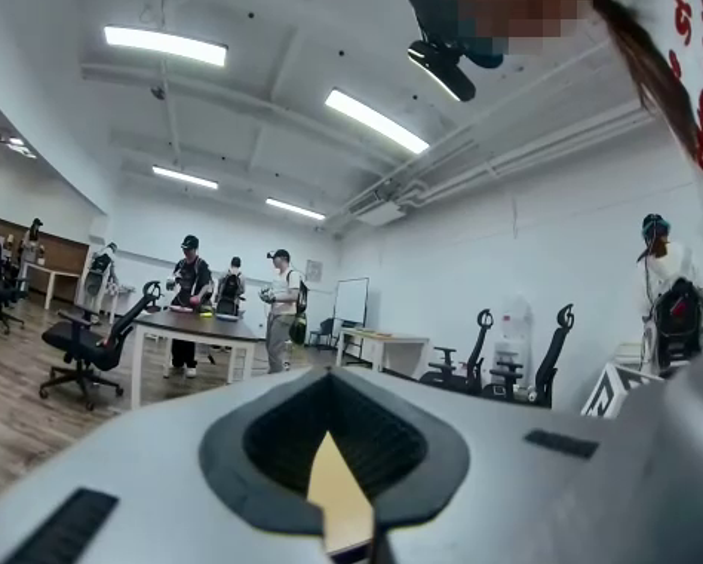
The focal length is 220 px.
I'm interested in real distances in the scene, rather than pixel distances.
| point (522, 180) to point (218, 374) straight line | 4.48 meters |
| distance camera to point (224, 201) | 4.05 meters |
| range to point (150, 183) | 3.31 meters |
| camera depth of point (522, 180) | 2.37 meters |
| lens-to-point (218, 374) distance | 2.33 meters |
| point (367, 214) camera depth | 3.95 meters |
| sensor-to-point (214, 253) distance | 4.16 meters |
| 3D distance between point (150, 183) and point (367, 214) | 4.58 meters |
